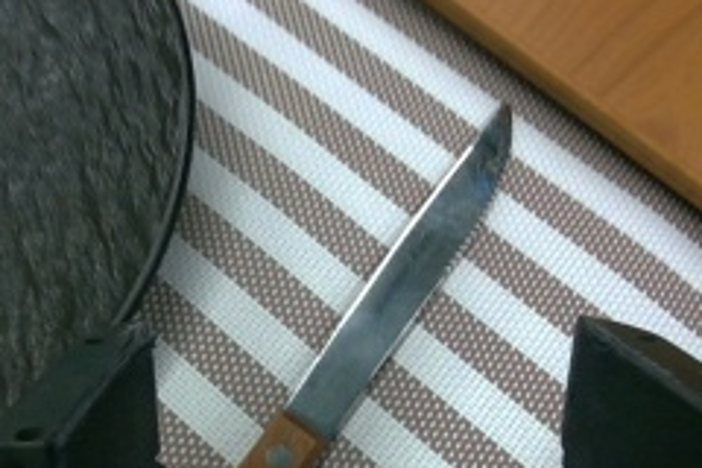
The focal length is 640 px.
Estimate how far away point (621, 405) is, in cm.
8.8
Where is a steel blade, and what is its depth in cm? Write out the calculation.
Pixel: (375, 323)
Opposite edges: (389, 256), (435, 287)
Size in pixels = √((435 - 389)² + (287 - 256)²) = 55 px
Actual size ≈ 1.5 cm
Depth = focal length × actual size / size in pixels = 640 × 1.5 / 55 = 17.5 cm
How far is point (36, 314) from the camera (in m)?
0.153
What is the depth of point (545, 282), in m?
0.173
